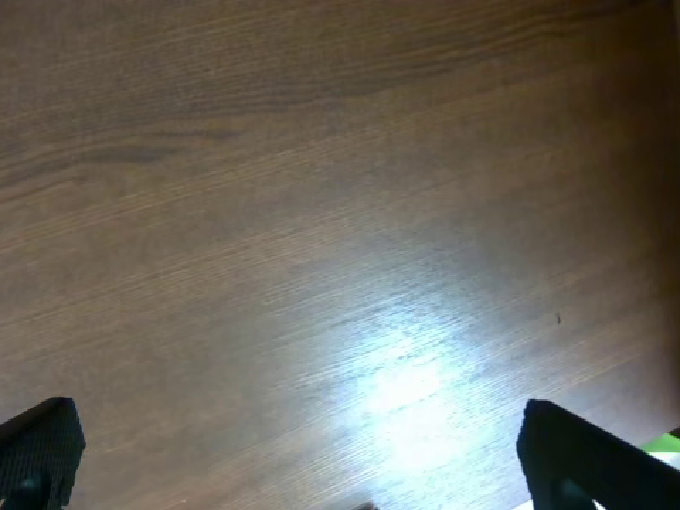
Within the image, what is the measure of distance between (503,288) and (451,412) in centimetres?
11.3

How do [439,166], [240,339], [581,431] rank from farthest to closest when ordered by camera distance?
[439,166], [240,339], [581,431]

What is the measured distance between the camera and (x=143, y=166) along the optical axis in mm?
288

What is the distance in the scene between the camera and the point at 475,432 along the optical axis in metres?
0.407

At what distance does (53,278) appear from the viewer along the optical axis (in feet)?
0.915

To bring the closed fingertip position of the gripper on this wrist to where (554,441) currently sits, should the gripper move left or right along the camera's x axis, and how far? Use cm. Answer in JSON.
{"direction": "right", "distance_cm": 4.8}

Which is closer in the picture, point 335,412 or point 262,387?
point 262,387

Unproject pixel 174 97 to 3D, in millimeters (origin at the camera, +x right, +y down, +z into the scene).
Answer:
(-107, -102, 288)

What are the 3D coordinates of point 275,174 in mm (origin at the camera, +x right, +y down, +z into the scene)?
(-45, -56, 317)

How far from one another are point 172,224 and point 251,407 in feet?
0.480

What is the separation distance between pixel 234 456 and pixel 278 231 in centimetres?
17.2

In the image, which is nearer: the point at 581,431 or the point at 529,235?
the point at 581,431

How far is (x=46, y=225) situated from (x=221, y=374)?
154 millimetres

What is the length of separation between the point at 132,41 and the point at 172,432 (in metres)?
0.266

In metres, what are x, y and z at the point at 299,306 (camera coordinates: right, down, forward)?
(-0.030, 0.038, 0.337)

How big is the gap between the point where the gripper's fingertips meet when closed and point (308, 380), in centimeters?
26.1

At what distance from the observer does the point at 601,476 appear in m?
0.074

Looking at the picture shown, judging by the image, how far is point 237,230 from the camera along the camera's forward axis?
0.314 m

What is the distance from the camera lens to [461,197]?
14.52 inches

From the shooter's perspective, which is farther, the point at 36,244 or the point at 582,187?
the point at 582,187

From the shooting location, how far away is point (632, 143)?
1.374 ft

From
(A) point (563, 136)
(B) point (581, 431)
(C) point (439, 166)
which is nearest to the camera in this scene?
(B) point (581, 431)

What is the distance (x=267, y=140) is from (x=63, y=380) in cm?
21.2

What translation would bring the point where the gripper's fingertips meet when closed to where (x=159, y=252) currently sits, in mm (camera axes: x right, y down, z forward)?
(-112, -36, 204)

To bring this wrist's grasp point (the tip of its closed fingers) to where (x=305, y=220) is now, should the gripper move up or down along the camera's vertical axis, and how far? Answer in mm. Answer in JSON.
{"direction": "up", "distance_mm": 59}

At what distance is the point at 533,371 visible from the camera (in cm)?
41.9

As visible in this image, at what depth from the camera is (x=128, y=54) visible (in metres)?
0.275
